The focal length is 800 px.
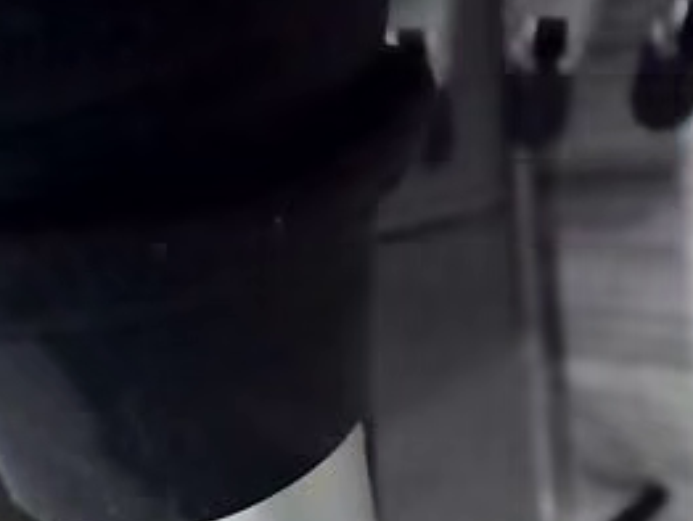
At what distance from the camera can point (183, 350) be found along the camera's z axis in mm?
62

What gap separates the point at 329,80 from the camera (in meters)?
0.06

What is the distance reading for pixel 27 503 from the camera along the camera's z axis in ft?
0.24

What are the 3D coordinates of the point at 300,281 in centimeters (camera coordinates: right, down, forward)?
(-0.3, 0.2, 6.4)

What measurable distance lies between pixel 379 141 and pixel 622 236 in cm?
67.0

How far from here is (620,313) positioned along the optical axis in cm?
71.2

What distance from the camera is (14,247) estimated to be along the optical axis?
0.185ft

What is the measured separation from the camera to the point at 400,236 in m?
0.47

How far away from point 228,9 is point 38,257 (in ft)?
0.07

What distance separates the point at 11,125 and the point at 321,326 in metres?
0.03

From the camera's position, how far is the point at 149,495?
0.07 m

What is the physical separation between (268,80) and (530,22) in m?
0.11

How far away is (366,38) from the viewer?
0.204ft

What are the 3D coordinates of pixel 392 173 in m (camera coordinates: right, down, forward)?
(0.004, -0.008, 0.068)

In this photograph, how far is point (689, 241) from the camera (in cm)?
63.9

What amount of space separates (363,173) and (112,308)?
2.1 centimetres

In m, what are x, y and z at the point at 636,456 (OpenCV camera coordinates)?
(0.278, 0.188, 0.738)
